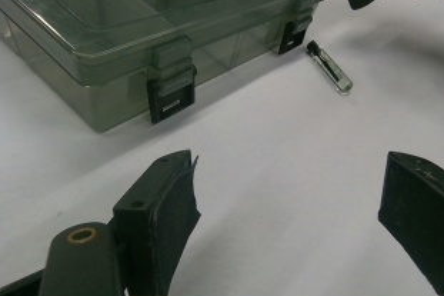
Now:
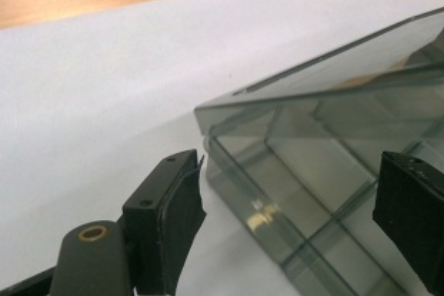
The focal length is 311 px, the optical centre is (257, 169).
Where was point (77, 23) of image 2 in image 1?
out of view
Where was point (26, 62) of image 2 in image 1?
out of view
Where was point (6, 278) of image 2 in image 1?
out of view
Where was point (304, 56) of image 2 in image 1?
out of view
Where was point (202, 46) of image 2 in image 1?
out of view
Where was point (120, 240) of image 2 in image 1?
on the gripper
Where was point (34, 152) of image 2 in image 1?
out of view
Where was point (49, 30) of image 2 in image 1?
out of view
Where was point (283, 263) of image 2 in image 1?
[19, 49]
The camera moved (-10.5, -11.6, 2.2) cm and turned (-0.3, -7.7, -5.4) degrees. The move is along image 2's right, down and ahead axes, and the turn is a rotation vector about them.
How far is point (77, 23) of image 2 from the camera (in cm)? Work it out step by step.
Same point in image 1: out of view, so can't triangulate
Depth ≈ 21.9 cm
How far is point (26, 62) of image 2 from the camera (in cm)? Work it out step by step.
Same point in image 1: out of view, so can't triangulate
Depth ≈ 19.1 cm
